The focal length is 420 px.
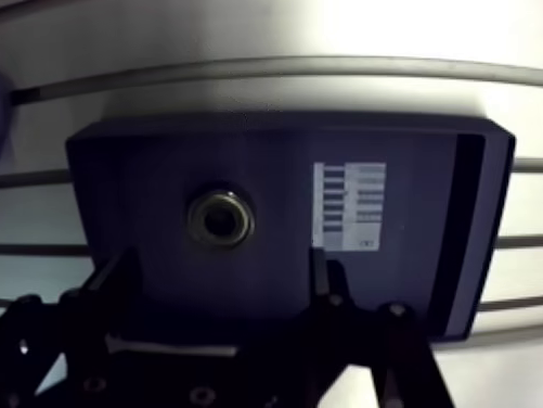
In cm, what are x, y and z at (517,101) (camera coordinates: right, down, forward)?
(12.7, -5.5, 18.4)

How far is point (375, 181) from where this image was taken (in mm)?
203

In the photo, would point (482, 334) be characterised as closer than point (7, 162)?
No

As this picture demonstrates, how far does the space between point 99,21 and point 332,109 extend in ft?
0.413

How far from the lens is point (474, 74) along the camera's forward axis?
187mm

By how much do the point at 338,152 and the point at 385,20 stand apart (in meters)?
0.068

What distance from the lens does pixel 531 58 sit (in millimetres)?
173

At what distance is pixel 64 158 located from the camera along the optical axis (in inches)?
8.47

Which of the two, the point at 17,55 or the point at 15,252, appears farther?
the point at 15,252

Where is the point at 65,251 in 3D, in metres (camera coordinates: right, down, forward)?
(-0.135, 0.030, 0.247)

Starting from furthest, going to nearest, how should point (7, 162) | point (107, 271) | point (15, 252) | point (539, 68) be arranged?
point (15, 252) → point (7, 162) → point (539, 68) → point (107, 271)

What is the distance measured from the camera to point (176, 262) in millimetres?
232

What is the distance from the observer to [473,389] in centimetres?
26.1

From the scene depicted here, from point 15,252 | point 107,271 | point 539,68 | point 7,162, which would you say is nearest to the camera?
point 107,271

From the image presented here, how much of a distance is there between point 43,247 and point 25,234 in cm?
1.6

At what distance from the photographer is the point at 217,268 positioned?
0.232 metres

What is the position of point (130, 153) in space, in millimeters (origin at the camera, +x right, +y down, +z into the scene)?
(-73, -26, 206)

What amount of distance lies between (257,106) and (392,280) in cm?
12.2

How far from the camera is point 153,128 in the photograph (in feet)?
0.594

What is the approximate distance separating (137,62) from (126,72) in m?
0.012

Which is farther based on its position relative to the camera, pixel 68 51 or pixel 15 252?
pixel 15 252

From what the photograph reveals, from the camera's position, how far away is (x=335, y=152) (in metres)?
0.198

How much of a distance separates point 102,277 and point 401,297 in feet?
0.554
